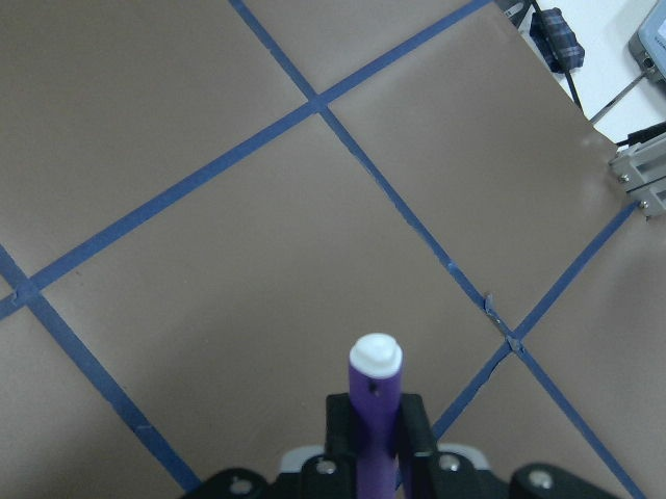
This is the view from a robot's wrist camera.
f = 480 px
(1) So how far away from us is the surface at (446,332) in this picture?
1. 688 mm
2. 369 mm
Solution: 2
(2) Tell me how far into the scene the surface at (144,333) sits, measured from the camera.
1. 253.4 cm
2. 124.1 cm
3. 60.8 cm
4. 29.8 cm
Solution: 4
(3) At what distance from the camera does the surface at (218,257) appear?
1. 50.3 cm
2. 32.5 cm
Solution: 2
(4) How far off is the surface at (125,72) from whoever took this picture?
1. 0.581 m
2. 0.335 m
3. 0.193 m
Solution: 2
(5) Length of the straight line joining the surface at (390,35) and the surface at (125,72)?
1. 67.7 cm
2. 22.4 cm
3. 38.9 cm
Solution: 2
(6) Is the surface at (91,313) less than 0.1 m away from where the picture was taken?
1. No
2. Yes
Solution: 1
